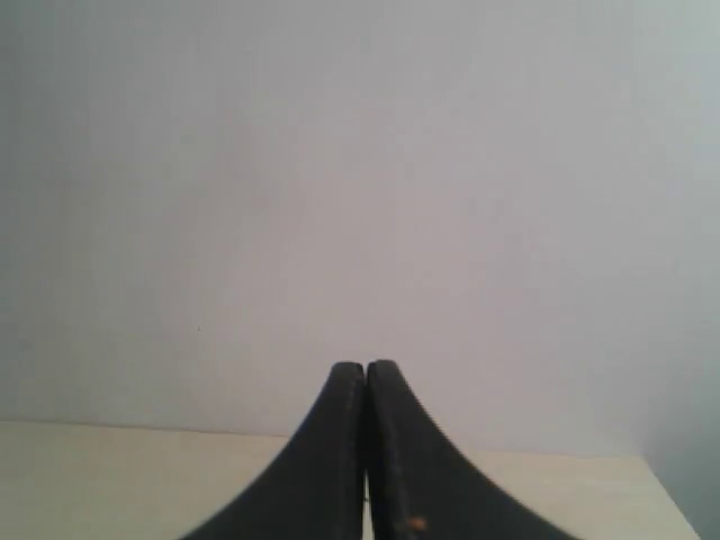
Using depth, how far is the plain wall at x=360, y=169 from the spot at x=325, y=69? A rough figure will do.
=> Roughly 5 in.
Where along the depth axis is the spot at x=345, y=441, counting from the camera? A rough figure will do.
=> Around 3 in.
When you look at this photo, can you tell me which of the two, the plain wall at x=360, y=169 or the spot at x=623, y=470, is positioned farther away from the camera that took it?
=> The spot at x=623, y=470, it's more distant.
Of the two, the spot at x=609, y=367 and the spot at x=520, y=145, which is closest to the camera?
=> The spot at x=520, y=145 is in front.
Does the camera see the spot at x=158, y=342 from a shorter distance than the spot at x=325, y=69?
=> No
How far apart, point to point, are the spot at x=520, y=145 and the spot at x=623, y=470? A rough figure will do.
=> About 19 in.
Range to the spot at x=596, y=179? A rough figure will do.
=> Roughly 25 in from the viewpoint.
Distance, the spot at x=609, y=367 to the spot at x=345, y=441? A rough figure will do.
=> 29 in or so.
